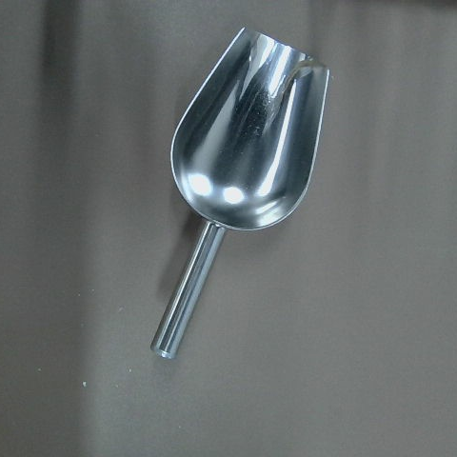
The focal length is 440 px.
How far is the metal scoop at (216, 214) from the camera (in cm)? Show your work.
Real size: about 23.2 cm
Endpoints: (154, 352), (291, 48)
Size in pixels = sqrt((291 - 154)^2 + (352 - 48)^2) = 333 px
Distance = focal length * real size / size in pixels = 440 * 23.2 / 333 = 30.7 cm
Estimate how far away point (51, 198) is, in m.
0.329
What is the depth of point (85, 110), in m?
0.325
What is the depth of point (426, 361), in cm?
35.3
